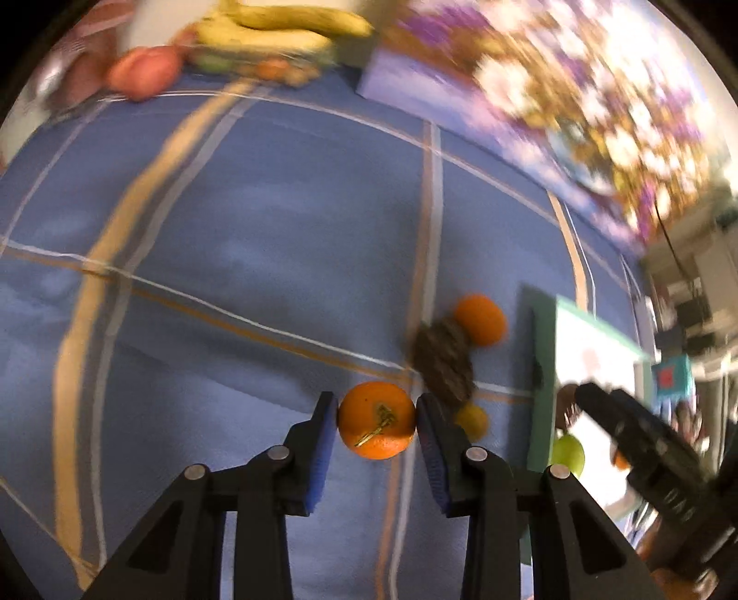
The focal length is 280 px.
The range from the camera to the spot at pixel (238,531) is 4.4 centimetres.
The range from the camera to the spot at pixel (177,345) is 13.3 centimetres.
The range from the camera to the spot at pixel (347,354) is 16.6 centimetres.
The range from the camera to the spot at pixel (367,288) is 18.2 centimetres.
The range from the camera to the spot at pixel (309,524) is 12.9 centimetres.
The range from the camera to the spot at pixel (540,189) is 31.4 centimetres.
